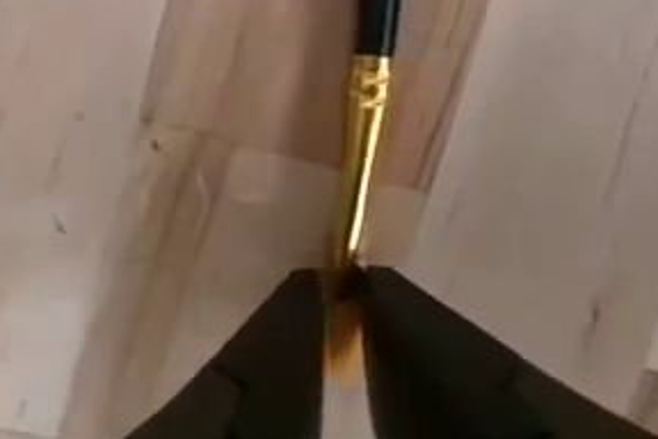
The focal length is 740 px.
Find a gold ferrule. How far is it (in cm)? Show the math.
Position in the image: (371, 65)
Endpoints: (346, 269), (372, 56)
Size in pixels = sqrt((372 - 346)^2 + (269 - 56)^2) = 215 px
True size ≈ 3.1 cm
Depth = focal length * true size / size in pixels = 740 * 3.1 / 215 = 10.7 cm
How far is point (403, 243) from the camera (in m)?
0.11
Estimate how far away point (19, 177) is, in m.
0.10
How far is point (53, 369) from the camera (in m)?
0.11
